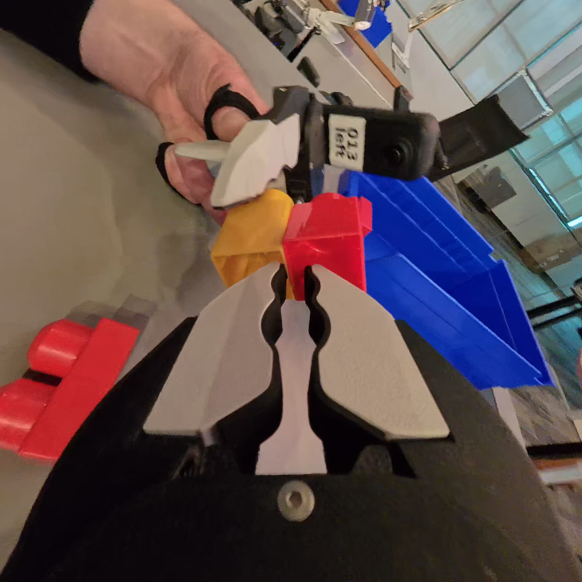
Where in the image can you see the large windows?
(547, 49)

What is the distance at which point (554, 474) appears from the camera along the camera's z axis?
0.244m

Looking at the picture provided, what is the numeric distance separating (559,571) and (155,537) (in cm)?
6.1

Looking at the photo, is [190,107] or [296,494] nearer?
[296,494]

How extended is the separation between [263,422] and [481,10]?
18.206 ft

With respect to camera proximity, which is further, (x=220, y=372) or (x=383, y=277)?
(x=383, y=277)

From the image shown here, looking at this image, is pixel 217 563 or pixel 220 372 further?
pixel 220 372

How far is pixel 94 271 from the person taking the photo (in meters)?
0.196

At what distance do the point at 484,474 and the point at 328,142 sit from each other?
0.242m

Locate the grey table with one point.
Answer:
[19,176]

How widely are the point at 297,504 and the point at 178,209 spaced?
250 mm

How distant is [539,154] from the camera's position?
4.573 metres

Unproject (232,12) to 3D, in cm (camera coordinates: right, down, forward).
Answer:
(-9.7, -46.9, 50.9)

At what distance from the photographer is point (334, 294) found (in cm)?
10.6

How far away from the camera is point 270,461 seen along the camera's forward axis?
0.213 meters

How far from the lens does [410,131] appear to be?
20.2 cm

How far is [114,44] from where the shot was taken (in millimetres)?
222

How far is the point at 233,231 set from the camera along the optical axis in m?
0.135

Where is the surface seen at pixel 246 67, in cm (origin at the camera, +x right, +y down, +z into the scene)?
(-6.6, -33.2, 45.0)
